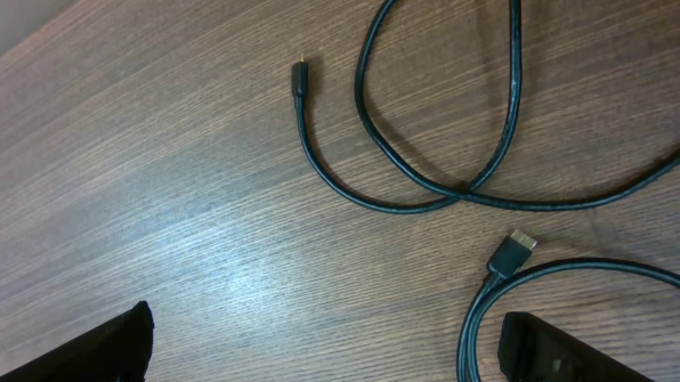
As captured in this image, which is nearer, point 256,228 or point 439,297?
point 439,297

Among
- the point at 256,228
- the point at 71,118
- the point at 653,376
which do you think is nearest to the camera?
the point at 653,376

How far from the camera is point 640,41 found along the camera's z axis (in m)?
0.196

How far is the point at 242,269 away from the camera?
0.850ft

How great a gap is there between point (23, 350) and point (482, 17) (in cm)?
45.5

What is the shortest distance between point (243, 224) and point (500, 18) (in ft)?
0.687

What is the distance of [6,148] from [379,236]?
374 mm

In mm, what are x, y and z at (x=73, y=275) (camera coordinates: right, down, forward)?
(-229, 73, 309)

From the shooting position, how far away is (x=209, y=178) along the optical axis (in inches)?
10.74

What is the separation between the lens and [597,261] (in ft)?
0.614

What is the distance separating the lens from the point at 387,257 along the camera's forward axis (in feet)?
0.750

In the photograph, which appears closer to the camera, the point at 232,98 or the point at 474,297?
the point at 474,297

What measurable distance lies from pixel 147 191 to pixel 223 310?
11.4 cm

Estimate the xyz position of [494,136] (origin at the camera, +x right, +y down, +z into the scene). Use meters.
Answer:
(0.089, -0.032, 0.215)

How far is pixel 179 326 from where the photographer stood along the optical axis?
0.893ft

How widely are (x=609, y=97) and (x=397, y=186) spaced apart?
0.400 feet

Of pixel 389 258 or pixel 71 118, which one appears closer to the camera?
pixel 389 258

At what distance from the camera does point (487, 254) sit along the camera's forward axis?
0.212m

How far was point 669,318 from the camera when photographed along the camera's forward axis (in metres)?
0.185

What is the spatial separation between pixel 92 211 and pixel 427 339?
285 mm

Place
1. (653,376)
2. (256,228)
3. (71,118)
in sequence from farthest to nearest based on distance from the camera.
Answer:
(71,118) > (256,228) > (653,376)

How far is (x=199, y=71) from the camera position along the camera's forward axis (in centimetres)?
28.3

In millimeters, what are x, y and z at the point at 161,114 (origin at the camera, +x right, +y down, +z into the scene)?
(-143, -61, 291)
